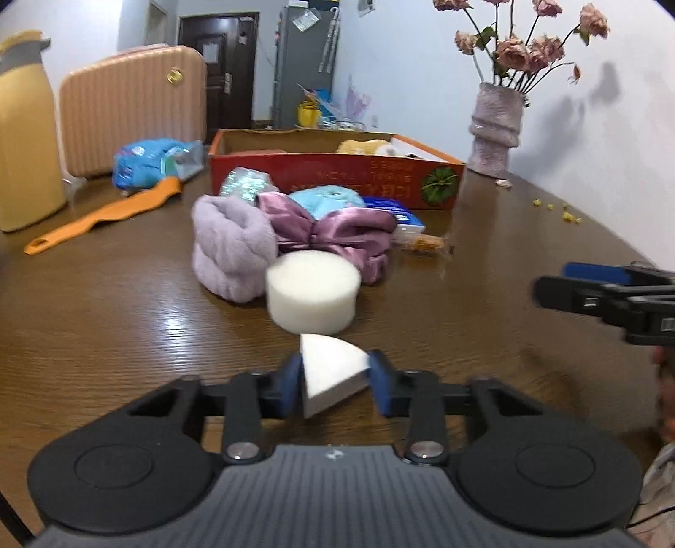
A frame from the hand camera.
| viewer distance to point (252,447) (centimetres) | 6.1 |
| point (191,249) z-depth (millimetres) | 269 |
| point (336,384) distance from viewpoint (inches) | 5.6 |
